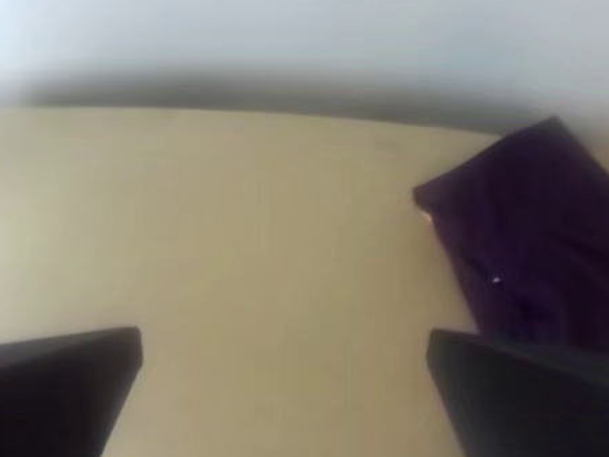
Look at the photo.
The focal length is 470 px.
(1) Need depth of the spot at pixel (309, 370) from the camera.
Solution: 38.7 cm.
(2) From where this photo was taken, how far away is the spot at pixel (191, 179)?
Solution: Roughly 52.8 cm from the viewpoint.
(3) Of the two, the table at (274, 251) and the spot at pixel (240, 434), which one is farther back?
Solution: The table at (274, 251) is deeper.
